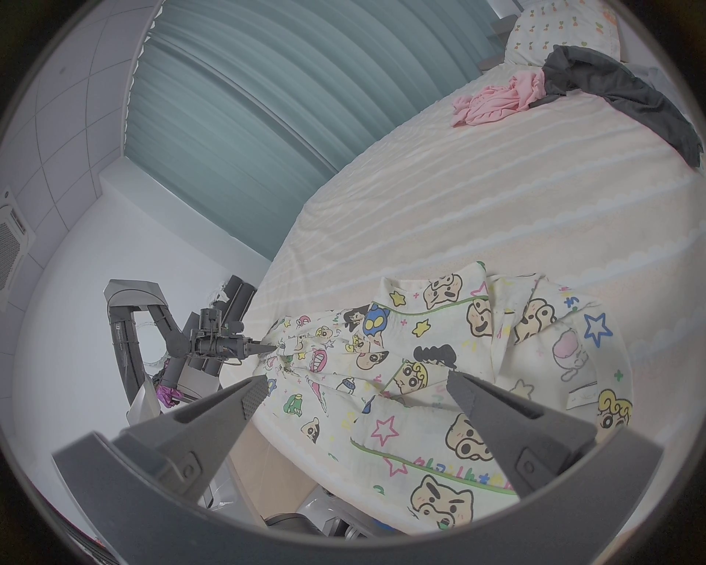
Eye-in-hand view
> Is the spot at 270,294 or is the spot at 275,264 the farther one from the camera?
The spot at 275,264
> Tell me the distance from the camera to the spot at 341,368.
0.262 m
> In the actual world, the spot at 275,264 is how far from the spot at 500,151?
1.077 m
